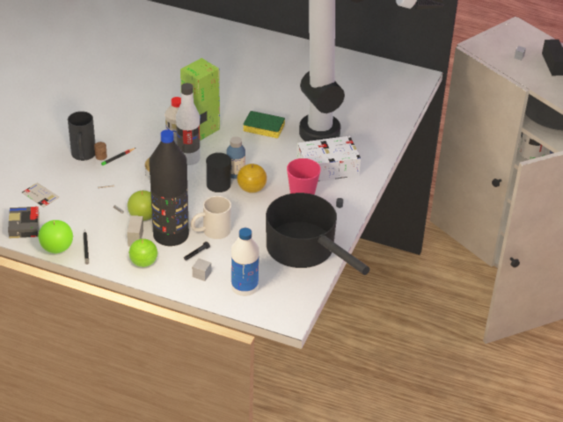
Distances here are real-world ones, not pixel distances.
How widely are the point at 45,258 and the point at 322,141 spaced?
0.781 metres

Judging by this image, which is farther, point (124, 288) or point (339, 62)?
point (339, 62)

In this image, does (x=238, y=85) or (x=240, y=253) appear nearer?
(x=240, y=253)

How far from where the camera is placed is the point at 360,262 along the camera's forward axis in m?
2.751

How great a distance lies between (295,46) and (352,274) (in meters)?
0.788

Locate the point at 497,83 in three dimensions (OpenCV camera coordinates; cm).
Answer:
(63.8, -37.6, 360.0)

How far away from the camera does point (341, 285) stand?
3900 millimetres

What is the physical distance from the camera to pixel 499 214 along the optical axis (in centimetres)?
384.1

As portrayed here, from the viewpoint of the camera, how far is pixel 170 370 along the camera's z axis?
7.939ft

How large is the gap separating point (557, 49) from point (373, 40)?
0.546 metres

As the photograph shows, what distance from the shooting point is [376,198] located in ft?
10.196

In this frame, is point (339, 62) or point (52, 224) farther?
point (339, 62)

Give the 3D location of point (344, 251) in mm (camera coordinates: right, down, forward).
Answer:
(144, 94, 2791)

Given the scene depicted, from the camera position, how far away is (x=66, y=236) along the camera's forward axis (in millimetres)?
2881

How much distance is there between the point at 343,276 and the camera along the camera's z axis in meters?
3.931

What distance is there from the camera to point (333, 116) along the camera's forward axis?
330.5 centimetres

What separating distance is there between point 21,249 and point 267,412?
3.130 feet
